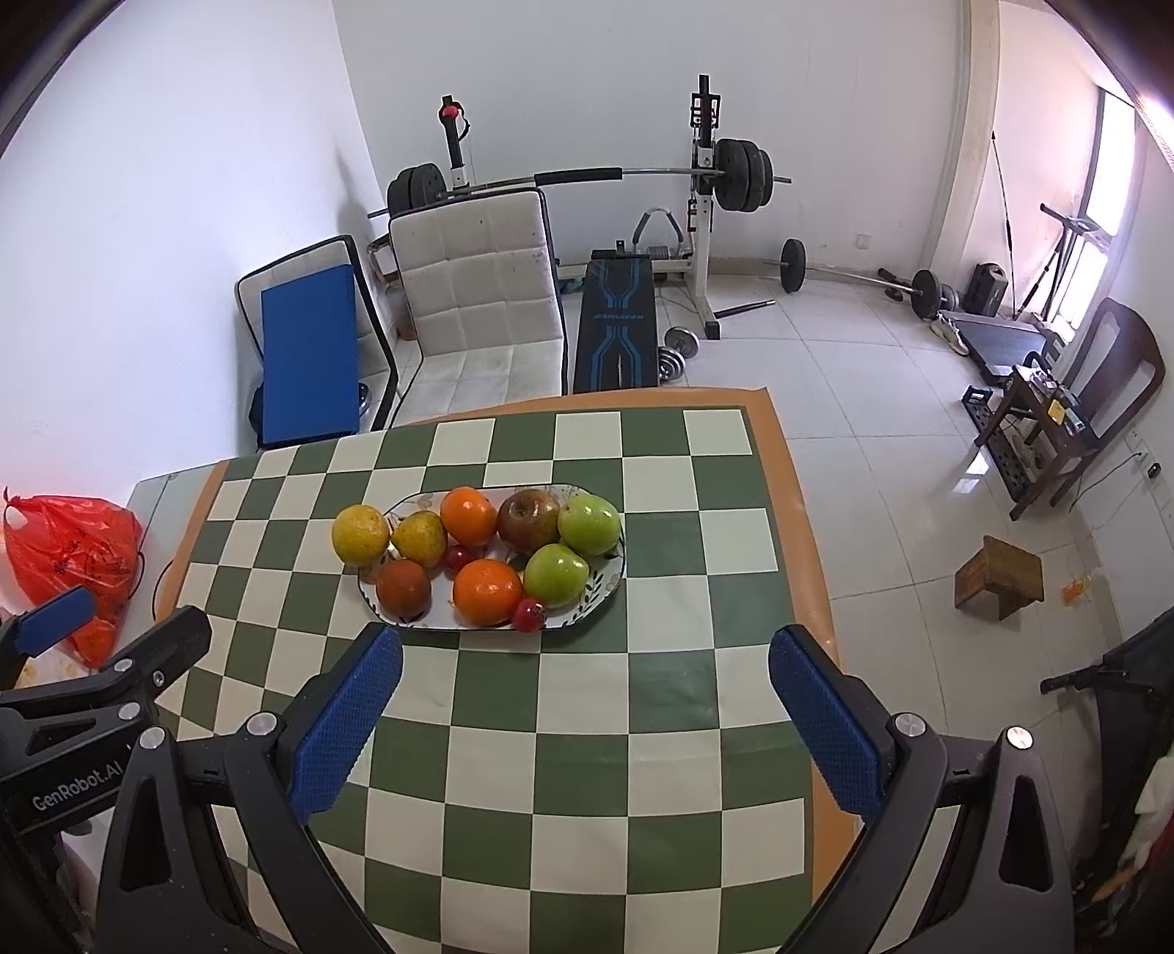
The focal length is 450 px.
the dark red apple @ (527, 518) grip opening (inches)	2.2
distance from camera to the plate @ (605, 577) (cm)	41.6
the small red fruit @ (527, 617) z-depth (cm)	36.7
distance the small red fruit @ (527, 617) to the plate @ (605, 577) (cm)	8.7
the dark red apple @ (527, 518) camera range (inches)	16.1
